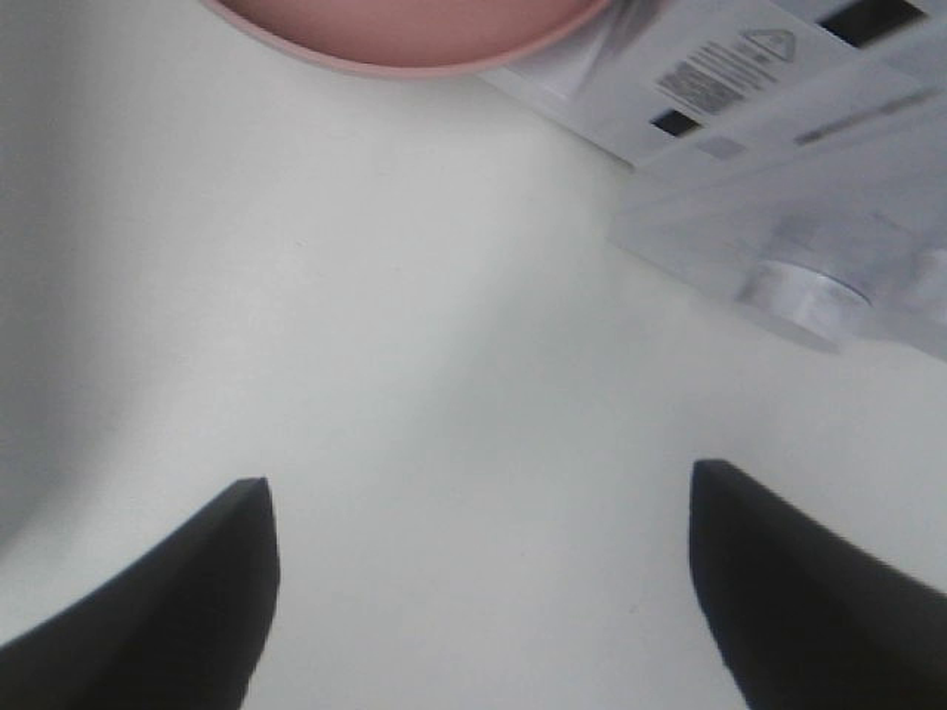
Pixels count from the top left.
Please say if the pink plate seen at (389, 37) is on the left or right of the tool.
=> left
Distance the end effector must still advance to draw level with the pink plate in inches? Number only.
=> 8
What vertical correction in the tool frame aligns the tool tip with the pink plate in inches? Number only. Count down as positive.
=> -3
